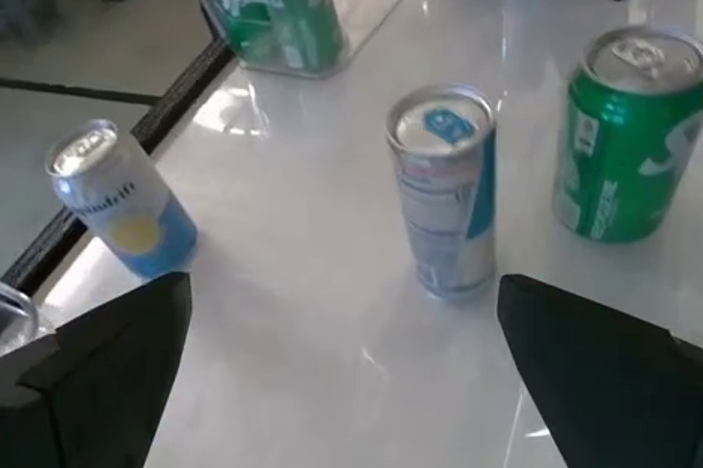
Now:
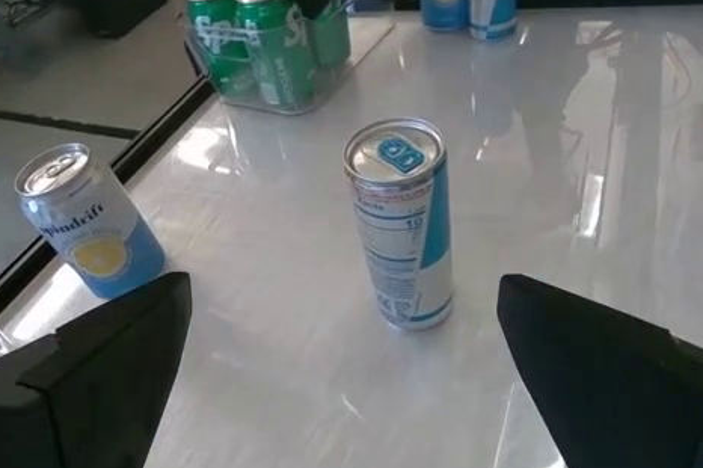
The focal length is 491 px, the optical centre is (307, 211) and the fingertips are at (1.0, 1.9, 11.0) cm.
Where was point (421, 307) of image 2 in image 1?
[464, 278]
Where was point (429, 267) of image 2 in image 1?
[473, 240]
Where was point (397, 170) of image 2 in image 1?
[444, 142]
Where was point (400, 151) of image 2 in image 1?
[447, 122]
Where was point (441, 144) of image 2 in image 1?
[490, 112]
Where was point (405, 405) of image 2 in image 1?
[446, 374]
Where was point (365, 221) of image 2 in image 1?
[409, 194]
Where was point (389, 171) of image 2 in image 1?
[436, 143]
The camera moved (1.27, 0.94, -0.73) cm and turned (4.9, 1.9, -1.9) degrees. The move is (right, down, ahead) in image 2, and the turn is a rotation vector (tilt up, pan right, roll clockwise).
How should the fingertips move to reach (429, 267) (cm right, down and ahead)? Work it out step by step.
Same point in image 1: (473, 240)
Lens distortion: small
With the camera's turn undone = (473, 240) rotated by (-4.9, -1.9, 1.9) degrees = (455, 287)
Parallax in x = 455 - 429 = 26 px
Pixels from centre = 455 - 307 = 148 px
Depth = (focal length · move right - pixels from centre · move ahead) / parallax = (491 · 1.27 - 148 · (-0.73)) / 26 = (623.57 - (-108.04)) / 26 = 731.61 / 26 = 28.1 cm
Right of the camera = (x - centre x) · depth / focal length = (429 - 307) · 28.1 / 491 = 7.0 cm
Down from the camera = (y - centre y) · depth / focal length = (267 - 211) · 28.1 / 491 = 3.2 cm
From the fingertips = (right, down, depth) - fingertips = (7.0, 3.2, 28.1) - (1.0, 1.9, 11.0) = (6.0, 1.3, 17.1) cm
Between the fingers? no
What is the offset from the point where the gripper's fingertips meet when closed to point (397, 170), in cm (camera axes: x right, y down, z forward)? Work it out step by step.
Same point in image 1: (444, 142)
Lens distortion: small
With the camera's turn undone = (444, 142) rotated by (-4.9, -1.9, 1.9) degrees = (427, 189)
Parallax in x = 427 - 397 = 30 px
Pixels from centre = 427 - 307 = 120 px
Depth = (focal length · move right - pixels from centre · move ahead) / parallax = (491 · 1.27 - 120 · (-0.73)) / 30 = (623.57 - (-87.6)) / 30 = 711.17 / 30 = 23.7 cm
Right of the camera = (x - centre x) · depth / focal length = (397 - 307) · 23.7 / 491 = 4.3 cm
Down from the camera = (y - centre y) · depth / focal length = (170 - 211) · 23.7 / 491 = -2.0 cm
From the fingertips = (right, down, depth) - fingertips = (4.3, -2.0, 23.7) - (1.0, 1.9, 11.0) = (3.3, -3.9, 12.7) cm
Between the fingers? no
